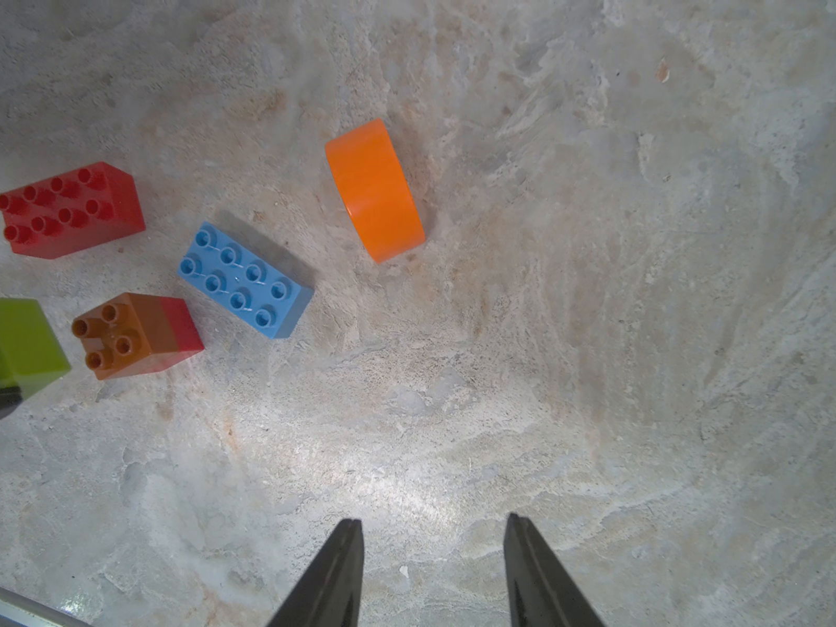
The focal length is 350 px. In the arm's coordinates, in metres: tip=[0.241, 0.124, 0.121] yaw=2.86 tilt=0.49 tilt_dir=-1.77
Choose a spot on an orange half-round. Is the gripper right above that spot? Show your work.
Orange half-round: at (369, 177)
Where the gripper would land: (443, 430)
Gap right in the picture ≈ -0.035 m
Gap up in the picture ≈ 0.121 m
Picture right, in the arm's axes = (cos(yaw), sin(yaw)) = (cos(2.86), sin(2.86)) = (-0.961, 0.278)
Picture up, in the arm's axes = (-sin(yaw), cos(yaw)) = (-0.278, -0.961)
Move = gap right · picture right + gap up · picture up = -0.035 · (-0.961, 0.278) + 0.121 · (-0.278, -0.961) = (0.000, -0.126) m
Target = tip + move = (0.241, 0.124) + (0.000, -0.126) = (0.241, -0.002) m
Distance to move = √(0.000² + (-0.126)²) = 0.126 m
Lined up (within 0.02 m)? 0.126 ≥ 0.02, so no
